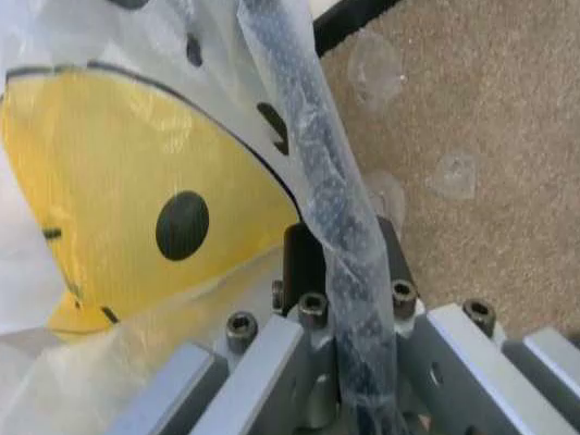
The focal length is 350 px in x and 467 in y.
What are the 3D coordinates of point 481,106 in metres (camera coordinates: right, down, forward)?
(0.217, -0.095, 0.395)

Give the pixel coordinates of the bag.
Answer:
(111, 174)

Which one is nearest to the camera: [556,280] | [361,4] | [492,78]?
[556,280]

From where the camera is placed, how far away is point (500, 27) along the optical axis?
0.395 metres

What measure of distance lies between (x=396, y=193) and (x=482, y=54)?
15.3cm

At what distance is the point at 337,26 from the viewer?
475mm

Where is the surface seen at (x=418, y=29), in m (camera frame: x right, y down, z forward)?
(0.163, -0.179, 0.442)

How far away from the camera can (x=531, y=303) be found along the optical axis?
0.345 meters

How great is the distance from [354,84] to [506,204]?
0.217 m

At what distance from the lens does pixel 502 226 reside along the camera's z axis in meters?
0.369

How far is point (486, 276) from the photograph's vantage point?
0.369 m

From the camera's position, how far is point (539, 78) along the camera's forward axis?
0.369m

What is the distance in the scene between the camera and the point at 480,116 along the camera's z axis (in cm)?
39.4

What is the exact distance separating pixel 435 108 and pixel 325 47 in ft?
0.546

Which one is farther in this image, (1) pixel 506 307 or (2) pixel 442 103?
(2) pixel 442 103

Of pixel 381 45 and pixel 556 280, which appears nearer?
pixel 556 280

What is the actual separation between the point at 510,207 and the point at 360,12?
25.8 centimetres

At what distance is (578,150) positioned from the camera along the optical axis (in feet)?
1.126
